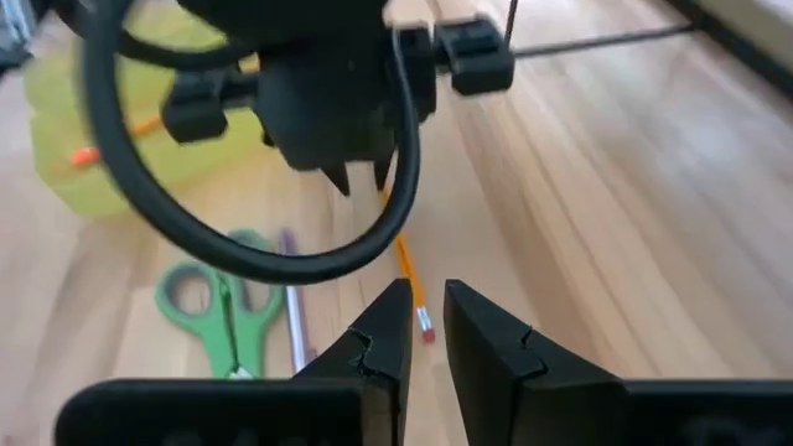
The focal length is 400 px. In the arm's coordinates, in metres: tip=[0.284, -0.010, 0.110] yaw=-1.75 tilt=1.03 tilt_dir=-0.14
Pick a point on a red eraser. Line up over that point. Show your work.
Red eraser: at (428, 335)
Going straight down, the gripper lands at: (430, 407)
Offset right in the picture ≈ 0.001 m
Offset up in the picture ≈ 0.038 m
Picture right, in the arm's axes = (cos(yaw), sin(yaw)) = (cos(-1.75), sin(-1.75)) = (-0.178, -0.984)
Picture up, in the arm's axes = (-sin(yaw), cos(yaw)) = (0.984, -0.178)
Move = offset right × picture right + offset up × picture up = 0.001 × (-0.178, -0.984) + 0.038 × (0.984, -0.178) = (0.037, -0.008) m
Target = tip + move = (0.284, -0.010) + (0.037, -0.008) = (0.321, -0.018) m
Distance to move = √(0.037² + (-0.008)²) = 0.038 m
Lined up before the move (within 0.02 m)? 0.038 ≥ 0.02, so no
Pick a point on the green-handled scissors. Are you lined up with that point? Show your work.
Green-handled scissors: at (229, 326)
Going straight down, the gripper lands at: (430, 407)
Offset right in the picture ≈ -0.115 m
Offset up in the picture ≈ 0.045 m
Picture right, in the arm's axes = (cos(yaw), sin(yaw)) = (cos(-1.75), sin(-1.75)) = (-0.178, -0.984)
Picture up, in the arm's axes = (-sin(yaw), cos(yaw)) = (0.984, -0.178)
Move = offset right × picture right + offset up × picture up = -0.115 × (-0.178, -0.984) + 0.045 × (0.984, -0.178) = (0.065, 0.105) m
Target = tip + move = (0.284, -0.010) + (0.065, 0.105) = (0.349, 0.095) m
Distance to move = √(0.065² + 0.105²) = 0.123 m
Lined up (within 0.02 m)? 0.123 ≥ 0.02, so no
